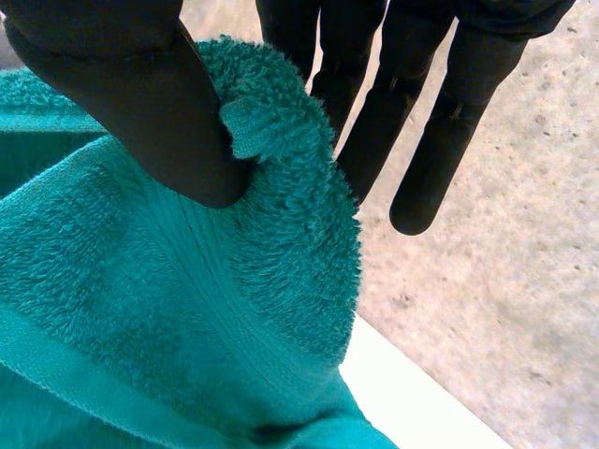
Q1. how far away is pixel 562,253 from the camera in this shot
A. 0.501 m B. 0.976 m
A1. A

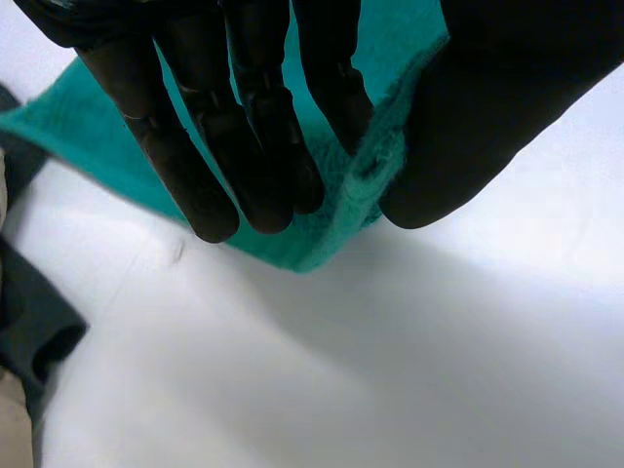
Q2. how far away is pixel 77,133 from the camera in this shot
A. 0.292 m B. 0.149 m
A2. A

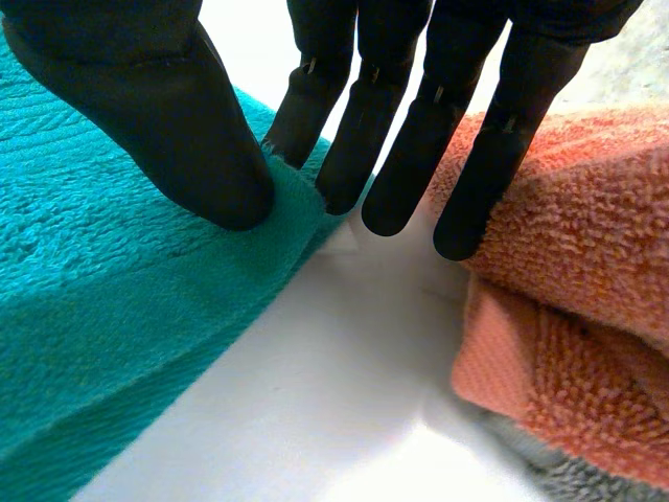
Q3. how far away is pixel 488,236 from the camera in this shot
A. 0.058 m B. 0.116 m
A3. B

